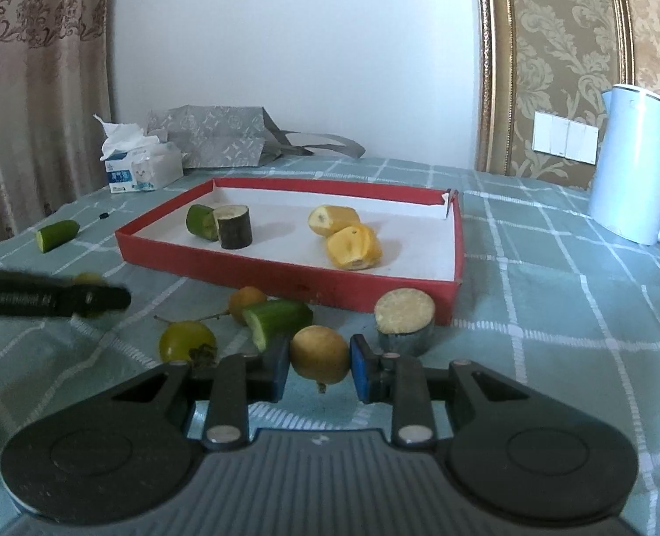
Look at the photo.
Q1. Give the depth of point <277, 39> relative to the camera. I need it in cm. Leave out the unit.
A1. 72.7

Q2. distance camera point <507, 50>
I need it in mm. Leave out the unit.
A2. 511

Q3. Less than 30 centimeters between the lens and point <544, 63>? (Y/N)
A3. N

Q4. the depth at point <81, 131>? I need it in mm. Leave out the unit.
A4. 854

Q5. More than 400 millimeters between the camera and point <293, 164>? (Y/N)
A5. Y

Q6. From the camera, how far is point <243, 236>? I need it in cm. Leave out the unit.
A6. 30.6

